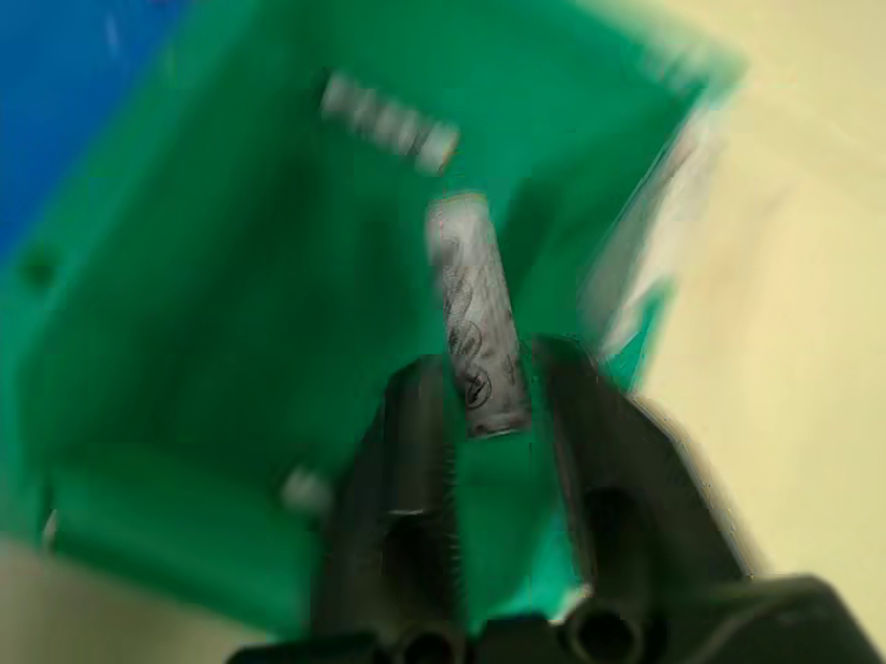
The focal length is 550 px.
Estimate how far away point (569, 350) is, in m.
0.091
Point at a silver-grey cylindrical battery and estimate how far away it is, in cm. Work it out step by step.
Location: (463, 248)
Edge pixels: (445, 321), (510, 307)
Size in the image = √((510 - 445)² + (321 - 307)²) = 66 px
Actual size ≈ 1.4 cm
Depth = focal length × actual size / size in the image = 550 × 1.4 / 66 = 11.7 cm
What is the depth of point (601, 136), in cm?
16.2
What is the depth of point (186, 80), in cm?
10.9
